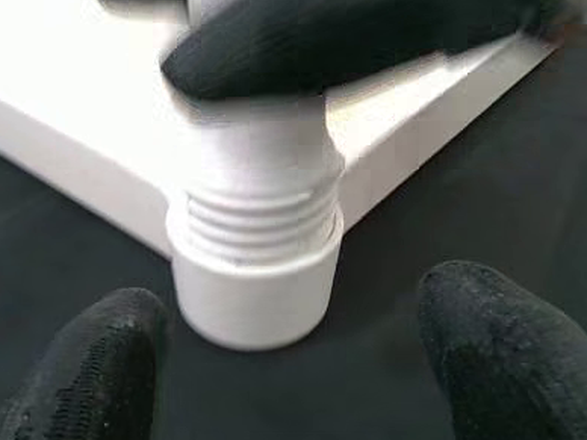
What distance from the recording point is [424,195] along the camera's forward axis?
266mm

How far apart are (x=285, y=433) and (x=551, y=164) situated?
0.638 ft

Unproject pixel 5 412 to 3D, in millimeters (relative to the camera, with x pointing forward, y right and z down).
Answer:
(65, -32, 21)

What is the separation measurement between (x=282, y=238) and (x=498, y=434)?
0.319 ft

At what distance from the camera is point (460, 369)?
3.33 inches

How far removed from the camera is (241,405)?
0.179 metres

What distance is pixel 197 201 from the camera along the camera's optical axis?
0.164 meters

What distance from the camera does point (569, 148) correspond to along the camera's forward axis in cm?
30.9

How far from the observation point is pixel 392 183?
0.251 metres

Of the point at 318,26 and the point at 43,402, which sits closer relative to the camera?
the point at 43,402

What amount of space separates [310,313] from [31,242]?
0.363ft

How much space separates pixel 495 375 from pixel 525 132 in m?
0.267

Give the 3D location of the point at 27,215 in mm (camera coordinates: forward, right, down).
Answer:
(236, -104, -2)

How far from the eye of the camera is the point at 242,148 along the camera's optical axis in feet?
0.484

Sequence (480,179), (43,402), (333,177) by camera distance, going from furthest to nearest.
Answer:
1. (480,179)
2. (333,177)
3. (43,402)

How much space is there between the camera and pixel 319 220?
0.556ft

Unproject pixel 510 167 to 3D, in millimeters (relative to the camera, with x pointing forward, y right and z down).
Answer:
(291, 99, -24)

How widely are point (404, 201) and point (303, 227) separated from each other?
0.104 m

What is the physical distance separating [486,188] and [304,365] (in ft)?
0.427

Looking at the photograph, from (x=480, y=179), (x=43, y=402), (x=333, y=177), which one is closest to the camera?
(x=43, y=402)

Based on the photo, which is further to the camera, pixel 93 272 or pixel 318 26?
pixel 93 272

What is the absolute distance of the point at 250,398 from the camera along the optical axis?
181mm

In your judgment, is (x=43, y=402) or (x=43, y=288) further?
(x=43, y=288)
